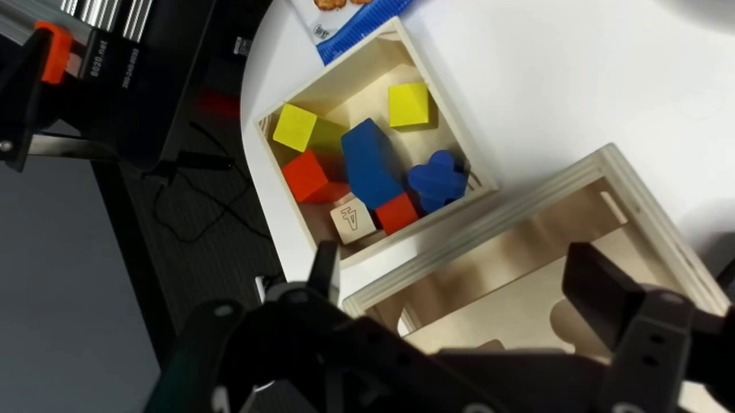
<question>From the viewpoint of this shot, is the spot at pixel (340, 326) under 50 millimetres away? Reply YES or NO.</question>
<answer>NO.</answer>
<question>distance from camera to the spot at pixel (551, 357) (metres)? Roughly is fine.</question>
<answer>Roughly 0.09 metres.</answer>
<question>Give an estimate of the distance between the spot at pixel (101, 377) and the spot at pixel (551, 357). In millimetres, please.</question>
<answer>Roughly 1443 millimetres.</answer>
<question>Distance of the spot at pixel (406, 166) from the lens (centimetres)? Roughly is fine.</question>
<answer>Roughly 34 centimetres.</answer>
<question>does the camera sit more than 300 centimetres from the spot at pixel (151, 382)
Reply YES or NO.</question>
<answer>NO.</answer>
